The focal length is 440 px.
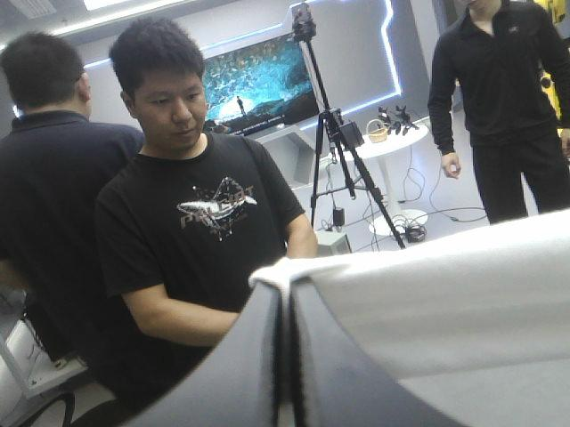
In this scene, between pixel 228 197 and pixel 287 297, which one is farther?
pixel 228 197

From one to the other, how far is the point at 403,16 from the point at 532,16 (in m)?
2.95

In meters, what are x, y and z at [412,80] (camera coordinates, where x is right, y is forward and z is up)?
(1.264, 4.264, 1.073)

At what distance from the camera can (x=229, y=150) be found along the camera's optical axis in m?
0.91

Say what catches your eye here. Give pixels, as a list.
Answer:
- T-shirt [446,303]

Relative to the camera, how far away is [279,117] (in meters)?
3.85

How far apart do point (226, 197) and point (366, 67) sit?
368.7 centimetres

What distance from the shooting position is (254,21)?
3.88 meters

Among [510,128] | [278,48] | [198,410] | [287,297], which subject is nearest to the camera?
[198,410]

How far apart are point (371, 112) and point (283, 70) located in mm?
1015

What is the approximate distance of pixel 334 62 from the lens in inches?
165.19

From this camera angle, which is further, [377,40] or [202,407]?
[377,40]

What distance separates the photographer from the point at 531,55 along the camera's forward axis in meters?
1.48

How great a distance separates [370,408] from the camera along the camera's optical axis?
2.43 inches

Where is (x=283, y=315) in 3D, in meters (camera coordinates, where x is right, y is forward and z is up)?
(0.001, 0.103, -0.029)

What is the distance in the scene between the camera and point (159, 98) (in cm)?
75.7

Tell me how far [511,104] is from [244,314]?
1.71m

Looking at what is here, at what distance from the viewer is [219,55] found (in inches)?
149.11
